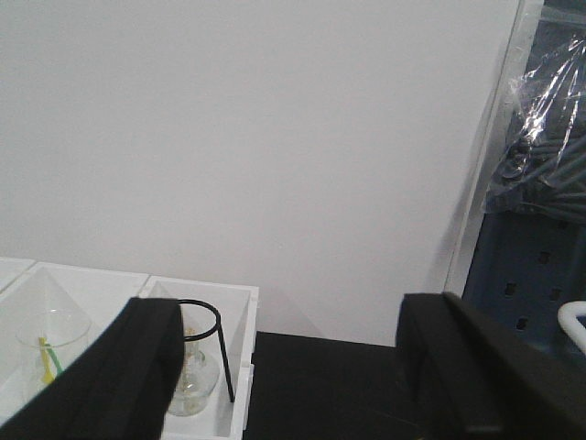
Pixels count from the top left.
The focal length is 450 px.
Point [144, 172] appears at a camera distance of 67.1 cm.
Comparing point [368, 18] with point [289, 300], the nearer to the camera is point [368, 18].
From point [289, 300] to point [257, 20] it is 42.3 cm.
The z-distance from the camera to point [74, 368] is 8.4 cm.
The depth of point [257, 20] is 60.8 cm.
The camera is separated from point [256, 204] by 68.5 cm.
